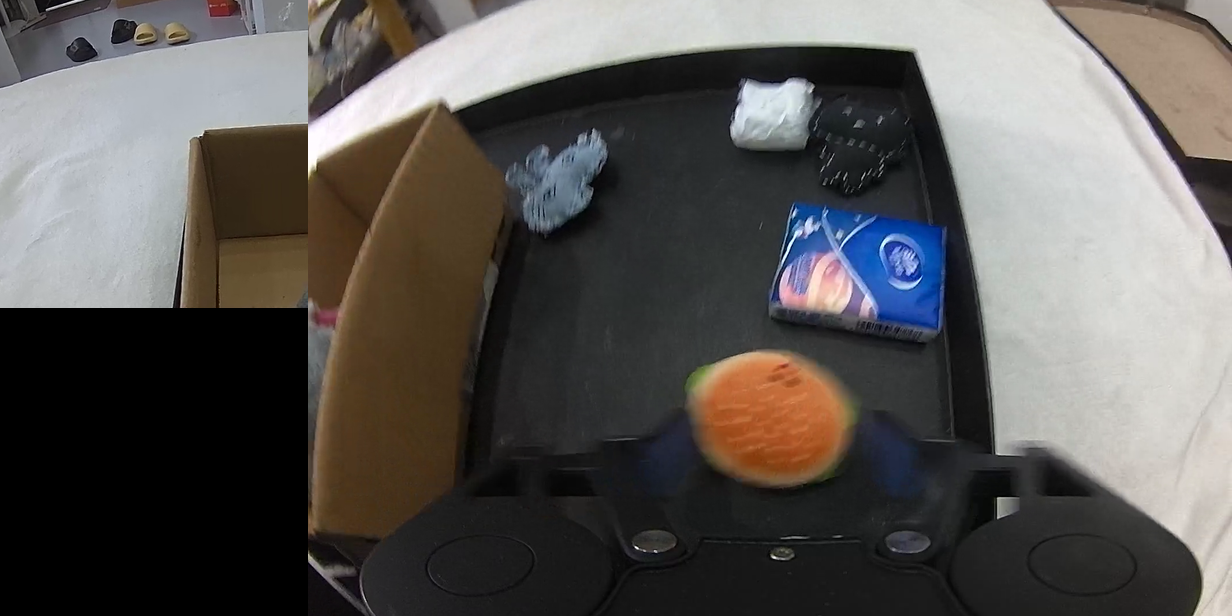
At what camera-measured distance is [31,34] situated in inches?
112.09

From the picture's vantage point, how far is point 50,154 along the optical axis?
1.717 feet

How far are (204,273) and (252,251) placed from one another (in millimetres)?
92

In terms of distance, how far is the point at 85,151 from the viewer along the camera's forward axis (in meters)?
0.504

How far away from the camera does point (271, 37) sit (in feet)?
2.149

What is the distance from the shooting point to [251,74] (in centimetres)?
56.3

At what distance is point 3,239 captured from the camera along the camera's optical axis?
1.347 feet

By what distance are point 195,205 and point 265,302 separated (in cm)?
9.5

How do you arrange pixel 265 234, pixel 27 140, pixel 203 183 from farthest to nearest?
pixel 27 140, pixel 265 234, pixel 203 183

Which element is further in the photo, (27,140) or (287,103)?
(27,140)

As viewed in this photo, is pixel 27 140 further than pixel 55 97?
No

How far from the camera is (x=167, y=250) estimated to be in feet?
1.112

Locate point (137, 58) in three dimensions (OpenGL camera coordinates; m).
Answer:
(-0.029, 0.164, -0.701)

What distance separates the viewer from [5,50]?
6.099 ft

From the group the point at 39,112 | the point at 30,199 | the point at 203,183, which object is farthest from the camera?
the point at 39,112

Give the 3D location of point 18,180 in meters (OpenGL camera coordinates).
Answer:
(-0.165, -0.027, -0.495)

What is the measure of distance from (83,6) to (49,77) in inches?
98.77

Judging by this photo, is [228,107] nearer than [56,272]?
No

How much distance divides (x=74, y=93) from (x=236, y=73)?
9.84 inches

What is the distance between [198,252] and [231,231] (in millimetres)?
109

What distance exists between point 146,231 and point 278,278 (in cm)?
13.3

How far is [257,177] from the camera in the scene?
0.277 m

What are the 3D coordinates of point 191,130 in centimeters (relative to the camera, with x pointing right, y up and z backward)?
(4.3, 2.8, -48.5)
